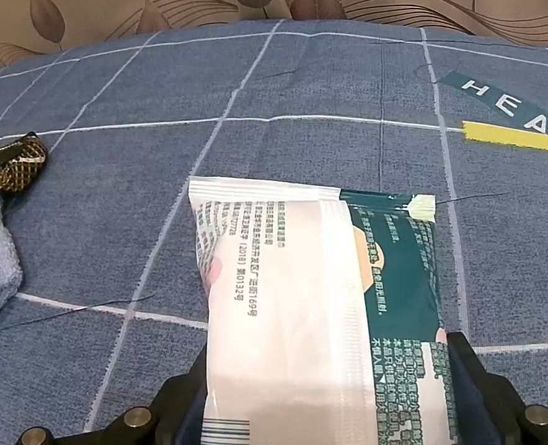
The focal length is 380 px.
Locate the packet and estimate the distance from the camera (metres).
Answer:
[313,349], 0.087 metres

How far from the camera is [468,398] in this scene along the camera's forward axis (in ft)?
0.251

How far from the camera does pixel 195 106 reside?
22.7cm

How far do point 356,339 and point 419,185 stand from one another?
0.097 m

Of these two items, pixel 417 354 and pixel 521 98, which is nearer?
pixel 417 354

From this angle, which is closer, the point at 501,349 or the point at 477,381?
the point at 477,381

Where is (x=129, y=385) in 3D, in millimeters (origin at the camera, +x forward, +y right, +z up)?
(117, -52, -54)

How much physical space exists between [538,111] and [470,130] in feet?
0.213

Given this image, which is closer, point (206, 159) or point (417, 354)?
point (417, 354)

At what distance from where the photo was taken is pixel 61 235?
17.1 centimetres

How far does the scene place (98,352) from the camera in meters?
0.126

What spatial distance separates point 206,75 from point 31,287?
180 millimetres

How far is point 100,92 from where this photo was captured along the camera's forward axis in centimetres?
27.0

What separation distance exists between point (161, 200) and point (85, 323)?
0.067m

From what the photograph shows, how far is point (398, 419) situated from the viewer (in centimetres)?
7.7

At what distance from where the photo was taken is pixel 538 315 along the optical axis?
0.112m

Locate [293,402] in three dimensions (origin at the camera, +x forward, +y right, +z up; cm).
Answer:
(7.9, 0.3, -4.0)

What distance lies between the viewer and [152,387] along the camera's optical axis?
0.116 meters
